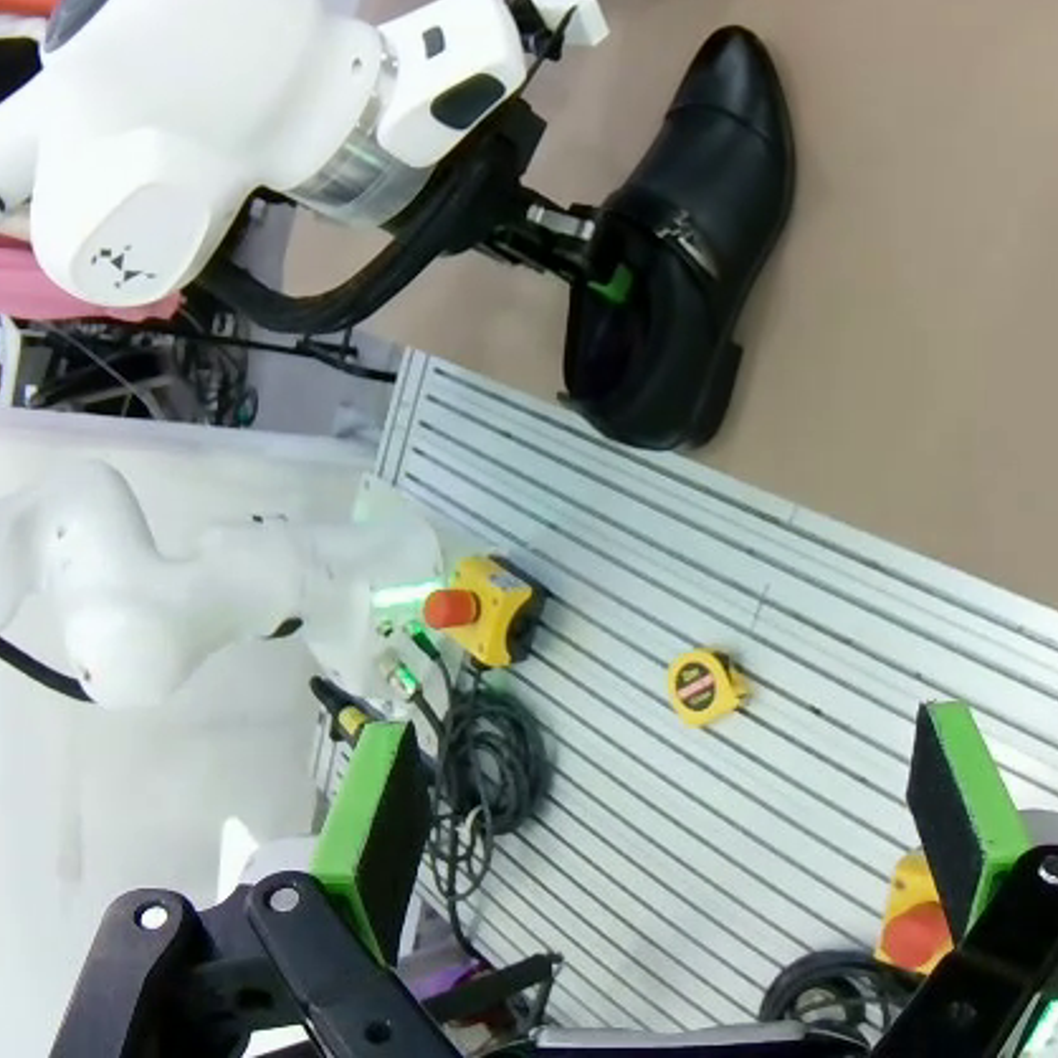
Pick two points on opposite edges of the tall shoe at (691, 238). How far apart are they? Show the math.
Physical size ~ 10.3 cm
Edges: (599, 209), (766, 262)
Size in pixels = sqrt((766 - 599)**2 + (262 - 209)**2) = 175 px
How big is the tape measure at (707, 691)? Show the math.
Physical size ~ 5.7 cm
Edges: (689, 654), (721, 718)
Size in pixels = sqrt((721 - 689)**2 + (718 - 654)**2) = 72 px
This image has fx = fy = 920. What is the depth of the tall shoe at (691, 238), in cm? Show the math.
Depth = focal length * physical size / size in pixels = 920 * 10.3 / 175 = 54.1 cm
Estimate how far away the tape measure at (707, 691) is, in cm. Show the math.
Depth = focal length * physical size / size in pixels = 920 * 5.7 / 72 = 72.8 cm
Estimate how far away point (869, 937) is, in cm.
62.6
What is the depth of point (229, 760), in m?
1.975
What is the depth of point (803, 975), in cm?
62.3
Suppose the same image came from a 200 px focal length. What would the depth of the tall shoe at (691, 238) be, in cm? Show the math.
Depth = focal length * physical size / size in pixels = 200 * 10.3 / 175 = 11.8 cm
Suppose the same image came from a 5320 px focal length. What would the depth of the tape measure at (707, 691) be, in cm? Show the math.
Depth = focal length * physical size / size in pixels = 5320 * 5.7 / 72 = 421.2 cm
